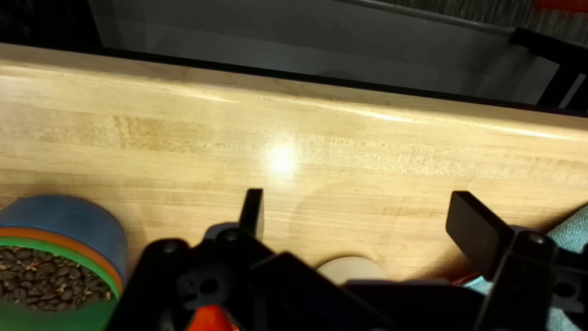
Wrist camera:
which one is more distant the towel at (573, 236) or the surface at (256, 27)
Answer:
The surface at (256, 27).
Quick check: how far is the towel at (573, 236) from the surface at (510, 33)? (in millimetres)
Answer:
1201 mm.
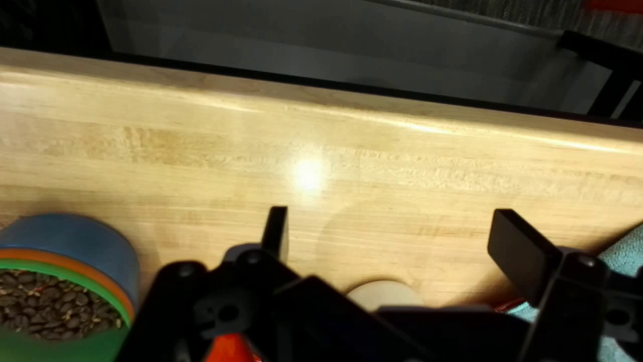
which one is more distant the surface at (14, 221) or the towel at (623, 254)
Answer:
The towel at (623, 254).
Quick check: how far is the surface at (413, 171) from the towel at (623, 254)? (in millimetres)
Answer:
212 mm.
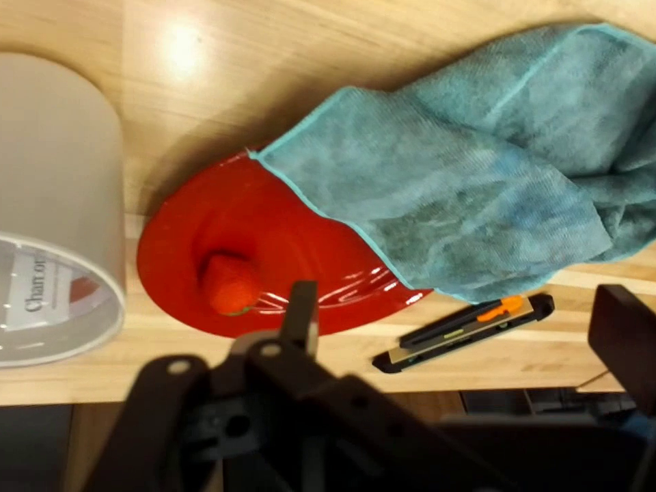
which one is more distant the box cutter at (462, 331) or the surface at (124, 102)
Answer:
The box cutter at (462, 331).
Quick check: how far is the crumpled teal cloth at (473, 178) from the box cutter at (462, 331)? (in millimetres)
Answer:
311 mm.
